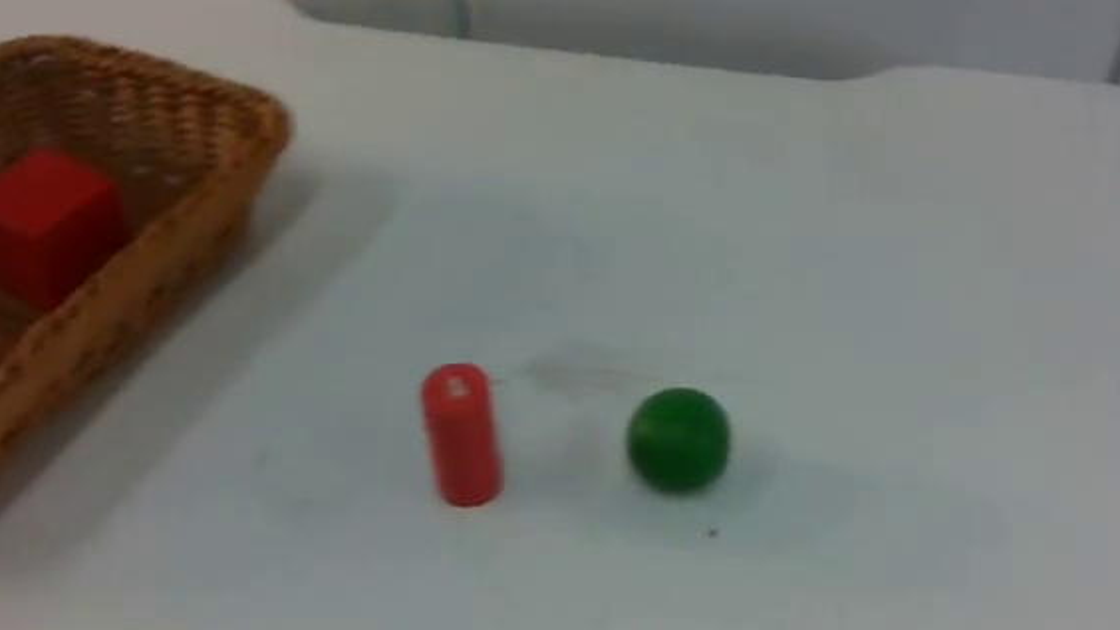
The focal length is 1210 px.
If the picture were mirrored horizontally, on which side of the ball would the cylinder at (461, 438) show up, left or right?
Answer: right
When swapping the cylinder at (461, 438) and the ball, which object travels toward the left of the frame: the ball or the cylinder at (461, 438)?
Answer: the ball
